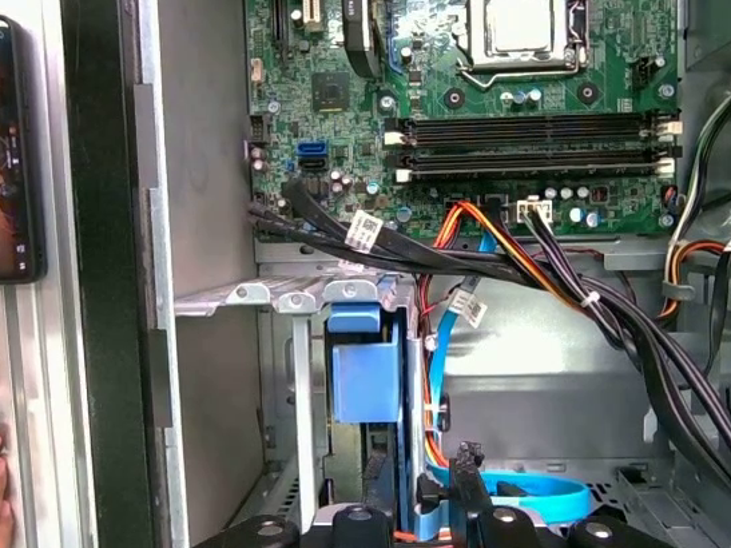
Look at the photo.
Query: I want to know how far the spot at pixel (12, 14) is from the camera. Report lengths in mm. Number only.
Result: 339
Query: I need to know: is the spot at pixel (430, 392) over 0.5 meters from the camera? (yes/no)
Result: No.
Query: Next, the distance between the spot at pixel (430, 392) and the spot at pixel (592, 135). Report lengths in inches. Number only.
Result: 6.6
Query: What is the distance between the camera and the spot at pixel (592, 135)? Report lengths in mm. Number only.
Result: 287
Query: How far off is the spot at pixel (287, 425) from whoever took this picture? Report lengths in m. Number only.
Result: 0.340
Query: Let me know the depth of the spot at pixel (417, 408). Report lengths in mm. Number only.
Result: 187
